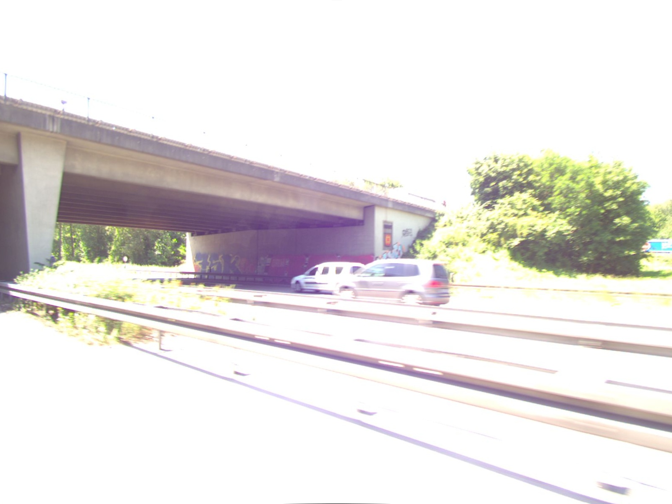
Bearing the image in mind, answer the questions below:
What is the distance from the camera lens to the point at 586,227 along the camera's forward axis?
129ft

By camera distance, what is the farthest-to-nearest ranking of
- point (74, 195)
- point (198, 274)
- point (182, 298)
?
point (198, 274), point (74, 195), point (182, 298)

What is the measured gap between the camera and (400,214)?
3426cm

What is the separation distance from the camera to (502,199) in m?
35.8

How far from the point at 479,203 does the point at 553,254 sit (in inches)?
334

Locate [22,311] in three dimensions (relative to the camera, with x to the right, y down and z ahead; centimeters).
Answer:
(-861, 158, 1160)

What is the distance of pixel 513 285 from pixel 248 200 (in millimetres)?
15837

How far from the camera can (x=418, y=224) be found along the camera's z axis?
36878 millimetres

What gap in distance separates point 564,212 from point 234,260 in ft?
105

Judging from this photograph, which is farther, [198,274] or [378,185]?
[198,274]

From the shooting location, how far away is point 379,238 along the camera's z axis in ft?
104

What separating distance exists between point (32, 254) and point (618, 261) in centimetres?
4524

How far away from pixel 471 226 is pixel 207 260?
2826 cm

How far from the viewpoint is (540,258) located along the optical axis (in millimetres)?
32921

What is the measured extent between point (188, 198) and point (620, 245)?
3491cm

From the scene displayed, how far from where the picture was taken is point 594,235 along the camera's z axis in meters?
39.3

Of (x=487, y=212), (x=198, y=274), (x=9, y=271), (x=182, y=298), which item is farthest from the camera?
(x=198, y=274)

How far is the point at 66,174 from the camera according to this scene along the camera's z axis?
16404 millimetres

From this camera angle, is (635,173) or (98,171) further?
(635,173)

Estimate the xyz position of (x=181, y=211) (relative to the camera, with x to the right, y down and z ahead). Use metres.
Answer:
(-10.72, -2.75, 29.17)

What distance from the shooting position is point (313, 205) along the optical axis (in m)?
27.6

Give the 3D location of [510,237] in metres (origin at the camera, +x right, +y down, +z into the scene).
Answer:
(13.43, -1.08, 32.15)

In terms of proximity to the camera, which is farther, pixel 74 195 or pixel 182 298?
pixel 74 195
